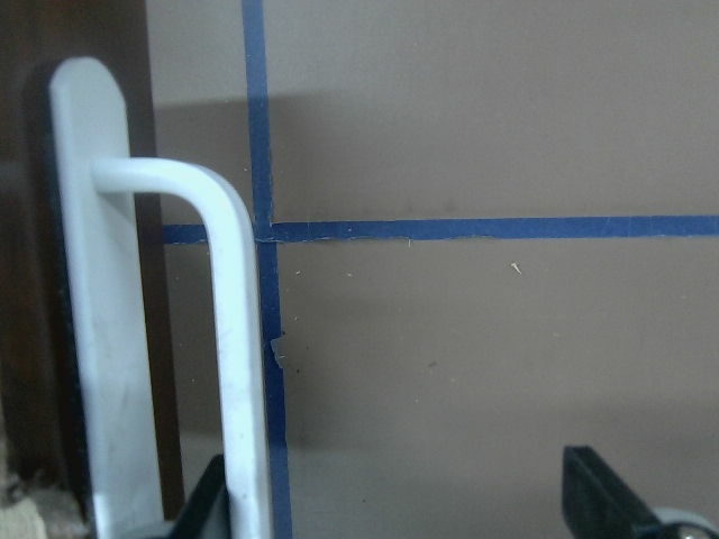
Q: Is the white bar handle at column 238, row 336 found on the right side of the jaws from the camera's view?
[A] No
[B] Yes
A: [A]
